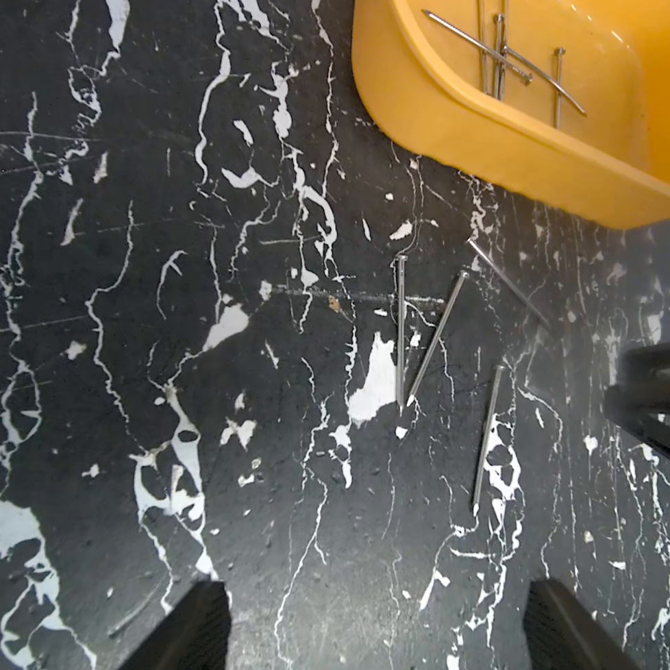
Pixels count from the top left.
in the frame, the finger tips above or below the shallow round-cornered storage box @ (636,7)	below
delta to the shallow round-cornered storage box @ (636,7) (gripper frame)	16.9 cm to the right / 13.8 cm up / 30.1 cm forward
